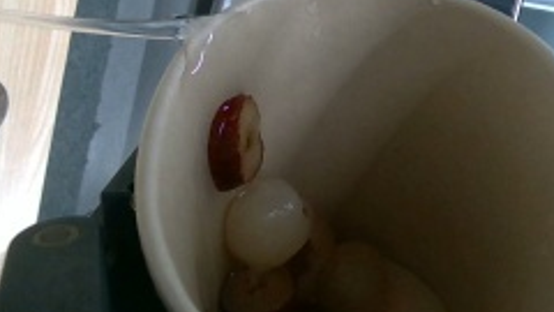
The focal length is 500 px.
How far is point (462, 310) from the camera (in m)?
0.12
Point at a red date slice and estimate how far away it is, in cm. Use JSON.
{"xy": [236, 142], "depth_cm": 9.6}
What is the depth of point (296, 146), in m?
0.13
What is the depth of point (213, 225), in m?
0.10
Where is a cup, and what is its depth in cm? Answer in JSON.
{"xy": [472, 130], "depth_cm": 10.9}
